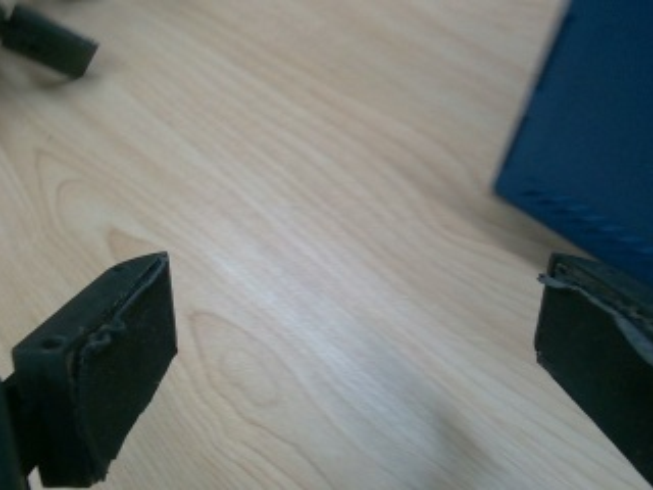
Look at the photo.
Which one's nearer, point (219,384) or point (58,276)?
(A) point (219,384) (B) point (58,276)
A
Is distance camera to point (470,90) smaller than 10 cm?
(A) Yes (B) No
B
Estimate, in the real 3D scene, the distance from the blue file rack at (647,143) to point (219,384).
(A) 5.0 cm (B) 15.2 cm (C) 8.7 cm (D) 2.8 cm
B
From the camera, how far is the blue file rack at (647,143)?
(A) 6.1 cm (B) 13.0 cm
B
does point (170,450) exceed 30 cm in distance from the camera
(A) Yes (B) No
B
